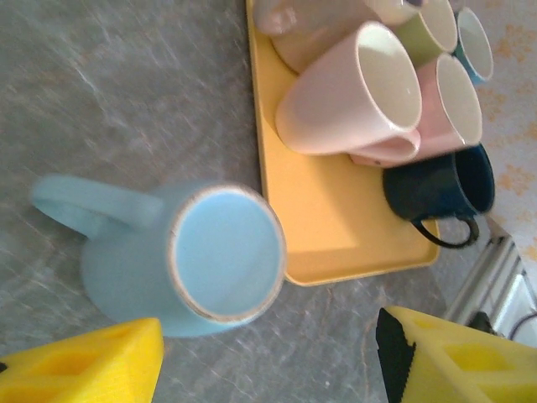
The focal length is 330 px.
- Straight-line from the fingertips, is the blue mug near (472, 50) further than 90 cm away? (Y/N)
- N.
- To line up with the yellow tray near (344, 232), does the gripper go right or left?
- Right.
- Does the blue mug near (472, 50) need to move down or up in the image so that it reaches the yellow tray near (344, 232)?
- Down.
